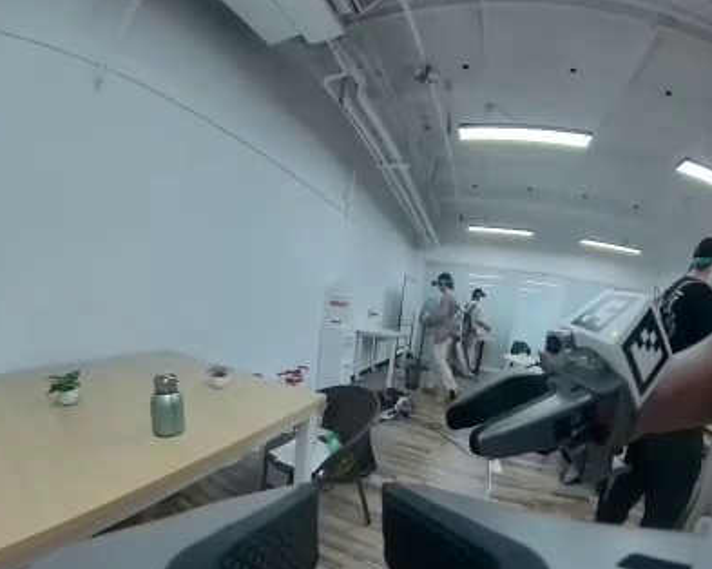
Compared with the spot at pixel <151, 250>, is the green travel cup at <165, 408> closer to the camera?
Yes
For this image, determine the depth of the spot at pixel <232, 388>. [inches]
About 34 inches
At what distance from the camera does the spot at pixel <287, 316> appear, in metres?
About 2.42 metres
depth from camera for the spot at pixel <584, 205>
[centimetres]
About 465 centimetres
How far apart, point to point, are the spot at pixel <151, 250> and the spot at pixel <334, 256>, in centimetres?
About 208 centimetres
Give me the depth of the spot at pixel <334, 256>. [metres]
About 3.18 metres
